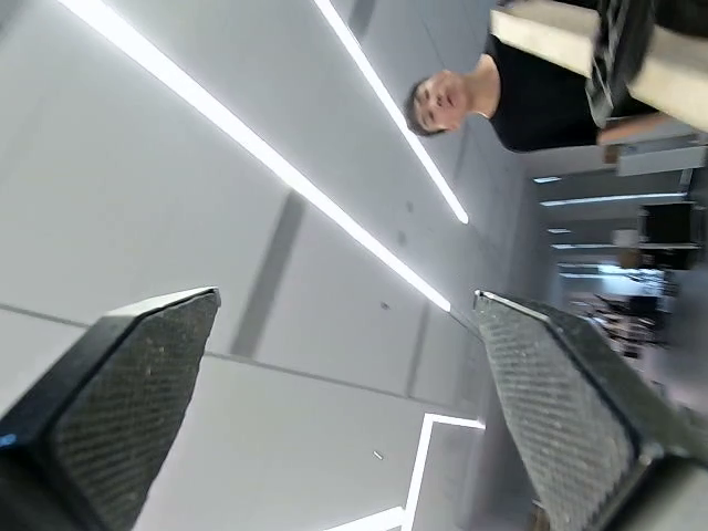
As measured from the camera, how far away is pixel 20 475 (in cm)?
9.5

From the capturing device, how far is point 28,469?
3.75 inches

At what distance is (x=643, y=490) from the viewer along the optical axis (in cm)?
10.1

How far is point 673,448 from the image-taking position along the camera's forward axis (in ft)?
0.318
